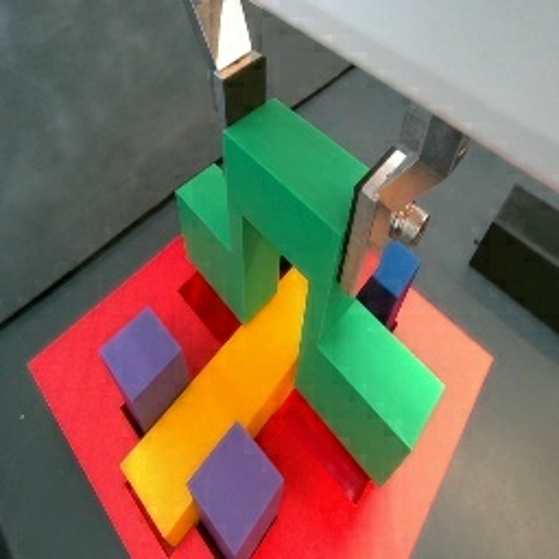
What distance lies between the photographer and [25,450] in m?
0.25

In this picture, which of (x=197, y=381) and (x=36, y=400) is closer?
(x=197, y=381)

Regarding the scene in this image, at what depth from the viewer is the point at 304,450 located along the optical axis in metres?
0.21

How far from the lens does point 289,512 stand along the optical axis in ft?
0.63

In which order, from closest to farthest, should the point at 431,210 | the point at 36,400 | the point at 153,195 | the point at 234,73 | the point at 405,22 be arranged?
the point at 405,22 < the point at 234,73 < the point at 36,400 < the point at 153,195 < the point at 431,210

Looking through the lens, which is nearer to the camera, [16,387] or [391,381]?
[391,381]

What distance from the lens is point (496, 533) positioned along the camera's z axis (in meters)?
0.24

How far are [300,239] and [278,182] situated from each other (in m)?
0.02

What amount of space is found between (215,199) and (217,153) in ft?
0.70

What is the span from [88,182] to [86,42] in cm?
10.0

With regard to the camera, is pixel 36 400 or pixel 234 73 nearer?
pixel 234 73

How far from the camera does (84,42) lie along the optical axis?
12.72 inches

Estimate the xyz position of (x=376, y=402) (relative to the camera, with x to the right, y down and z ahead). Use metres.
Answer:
(0.046, 0.040, 0.151)

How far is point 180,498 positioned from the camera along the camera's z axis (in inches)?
6.50

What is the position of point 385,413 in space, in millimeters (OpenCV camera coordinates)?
(49, 43, 148)

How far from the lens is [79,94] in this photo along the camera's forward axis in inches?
12.69

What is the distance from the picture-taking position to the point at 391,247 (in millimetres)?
216

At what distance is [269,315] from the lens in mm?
219

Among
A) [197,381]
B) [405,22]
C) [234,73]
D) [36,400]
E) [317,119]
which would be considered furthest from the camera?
[317,119]

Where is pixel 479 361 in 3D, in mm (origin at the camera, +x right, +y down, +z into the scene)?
(148, 43, 243)

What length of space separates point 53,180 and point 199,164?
148 millimetres

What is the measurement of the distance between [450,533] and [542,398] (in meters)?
0.13

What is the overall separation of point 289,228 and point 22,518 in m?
0.24
